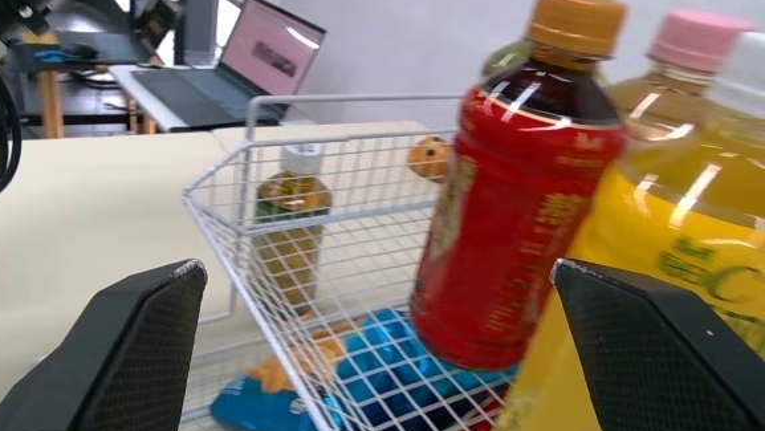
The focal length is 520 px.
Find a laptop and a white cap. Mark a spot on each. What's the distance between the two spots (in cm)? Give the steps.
Laptop: pixel (271, 49), depth ~ 114.2 cm
White cap: pixel (301, 158), depth ~ 38.1 cm
Difference in the image plane ~ 36.3 cm
Depth difference = 114.2 - 38.1 = 76.1 cm
Total distance = sqrt(difference in the image plane**2 + depth difference**2) = sqrt(36.3**2 + 76.1**2) = 84.3 cm
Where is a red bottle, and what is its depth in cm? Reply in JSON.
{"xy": [540, 138], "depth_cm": 17.6}
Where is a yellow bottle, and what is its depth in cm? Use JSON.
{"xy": [678, 218], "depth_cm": 12.9}
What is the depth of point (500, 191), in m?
0.193
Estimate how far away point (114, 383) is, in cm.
6.3
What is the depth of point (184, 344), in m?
0.089
